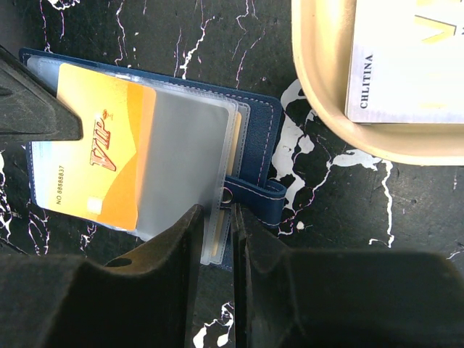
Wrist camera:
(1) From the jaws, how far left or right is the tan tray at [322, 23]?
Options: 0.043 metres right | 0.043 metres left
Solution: 0.043 metres right
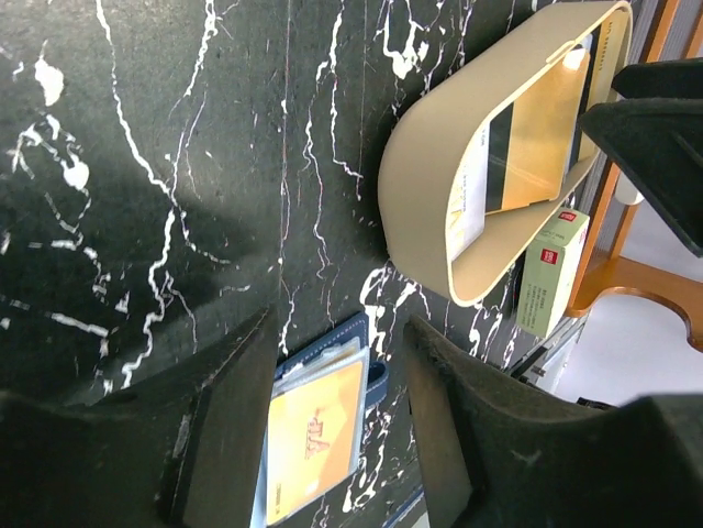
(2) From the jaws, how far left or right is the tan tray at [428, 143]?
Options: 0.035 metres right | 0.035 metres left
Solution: 0.035 metres right
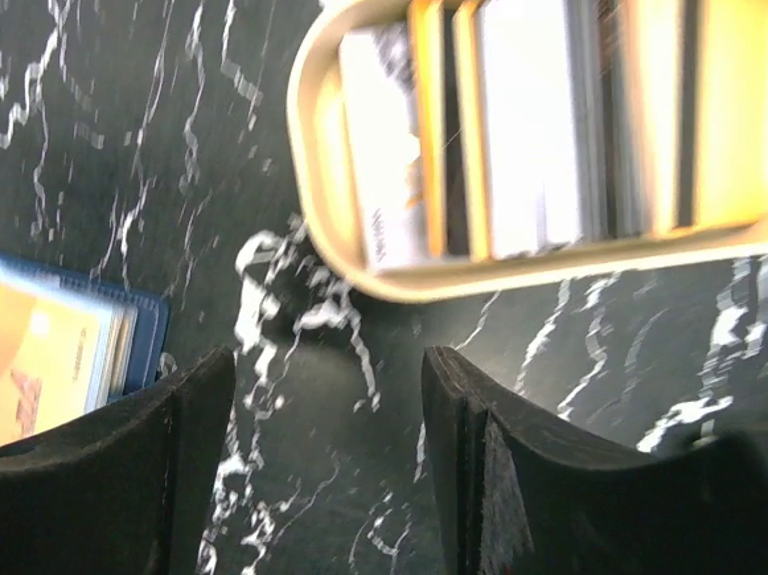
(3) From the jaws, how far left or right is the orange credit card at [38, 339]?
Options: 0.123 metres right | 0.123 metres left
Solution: 0.123 metres left
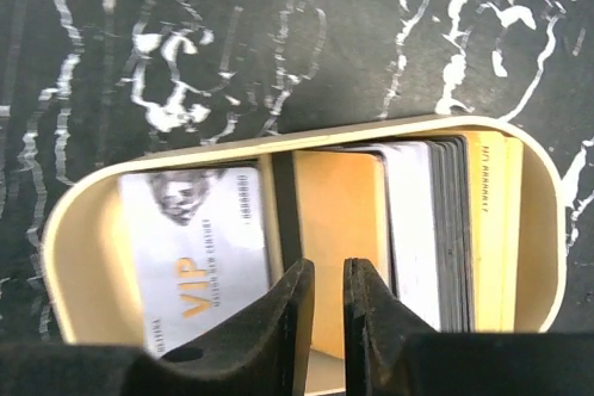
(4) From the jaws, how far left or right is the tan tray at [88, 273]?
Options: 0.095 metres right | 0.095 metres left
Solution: 0.095 metres left
